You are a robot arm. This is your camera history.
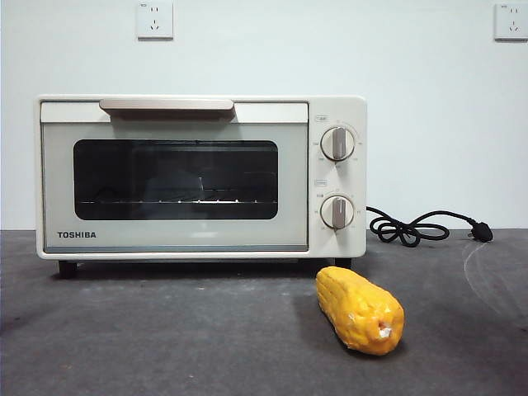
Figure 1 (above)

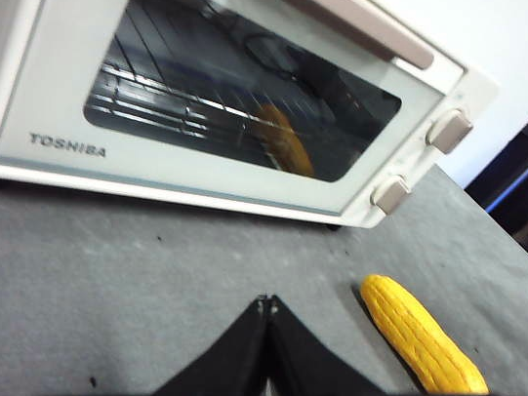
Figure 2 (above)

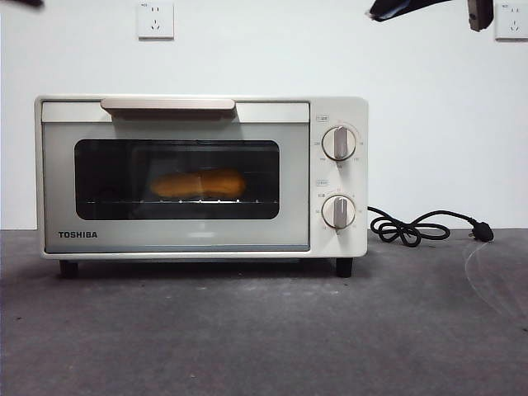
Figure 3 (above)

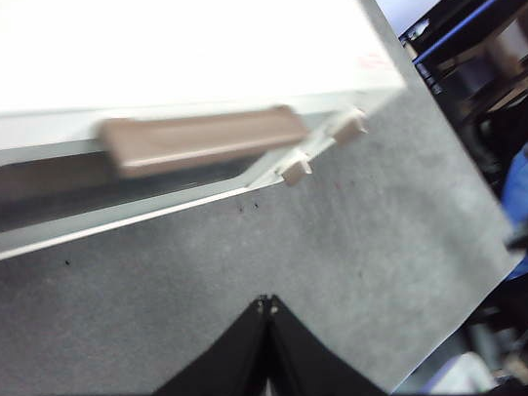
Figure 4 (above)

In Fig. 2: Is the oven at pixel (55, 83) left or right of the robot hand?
Left.
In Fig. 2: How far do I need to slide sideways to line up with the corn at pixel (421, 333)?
12.2 centimetres right.
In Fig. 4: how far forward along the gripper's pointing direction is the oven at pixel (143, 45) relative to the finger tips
12.5 centimetres.
